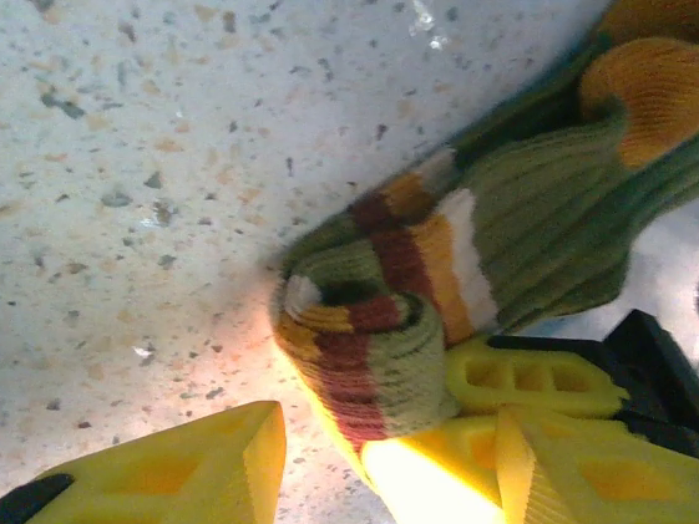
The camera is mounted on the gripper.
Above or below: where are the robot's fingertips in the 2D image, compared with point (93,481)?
Above
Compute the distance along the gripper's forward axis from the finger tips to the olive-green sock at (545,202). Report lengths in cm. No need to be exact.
5cm
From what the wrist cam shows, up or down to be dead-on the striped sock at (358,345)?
Up
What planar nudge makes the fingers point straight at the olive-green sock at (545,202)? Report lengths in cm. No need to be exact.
4cm right; 3cm up
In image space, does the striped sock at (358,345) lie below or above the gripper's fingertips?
Above
